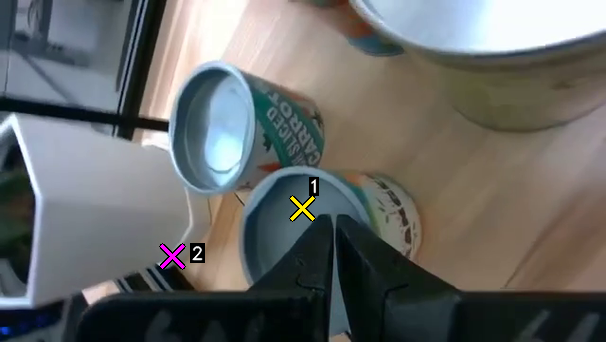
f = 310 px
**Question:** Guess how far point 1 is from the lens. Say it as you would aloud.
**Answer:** thirteen centimetres

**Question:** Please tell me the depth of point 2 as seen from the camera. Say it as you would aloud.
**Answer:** thirty centimetres

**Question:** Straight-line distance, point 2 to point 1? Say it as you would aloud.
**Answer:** twenty-three centimetres

